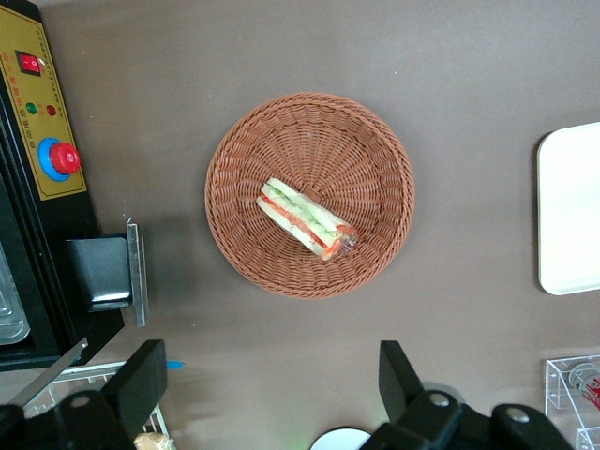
Query: left or right to line up w/ the sandwich?
Result: right
Query: How far must you still advance to be level with the sandwich (inches)? Round it.
Result: 13
Query: how much do i slide the jaws over and up or down so they're lined up on the basket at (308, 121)
I need it in inches. Round it. Use signs: + is left and up.
Result: -1, 6
